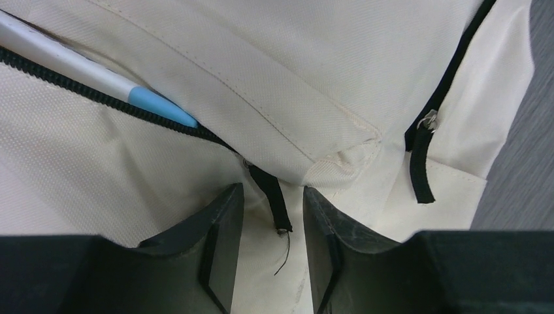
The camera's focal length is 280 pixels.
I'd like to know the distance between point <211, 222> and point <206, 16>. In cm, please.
8.5 centimeters
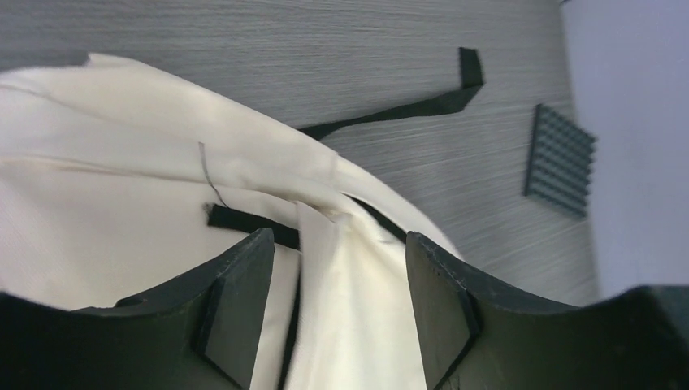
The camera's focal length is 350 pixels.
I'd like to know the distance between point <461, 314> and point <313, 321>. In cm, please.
17.9 centimeters
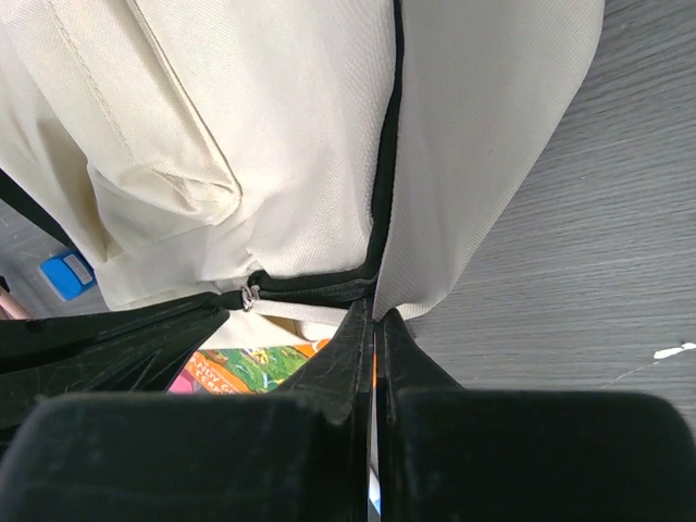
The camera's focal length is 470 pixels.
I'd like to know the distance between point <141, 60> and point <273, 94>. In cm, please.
6.3 centimeters
